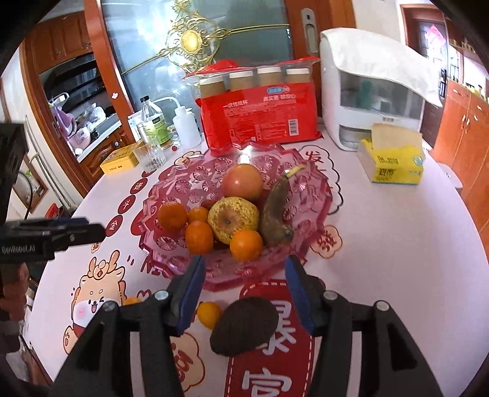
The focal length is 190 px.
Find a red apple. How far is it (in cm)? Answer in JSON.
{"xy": [242, 184], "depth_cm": 27.8}
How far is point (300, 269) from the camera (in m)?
0.10
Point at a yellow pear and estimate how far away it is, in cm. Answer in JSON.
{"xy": [233, 218], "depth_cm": 23.9}
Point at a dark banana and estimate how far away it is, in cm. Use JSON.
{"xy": [275, 214], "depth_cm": 24.2}
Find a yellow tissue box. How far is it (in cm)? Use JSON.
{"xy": [394, 159], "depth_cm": 26.5}
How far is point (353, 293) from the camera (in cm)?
19.2
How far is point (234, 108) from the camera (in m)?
0.37
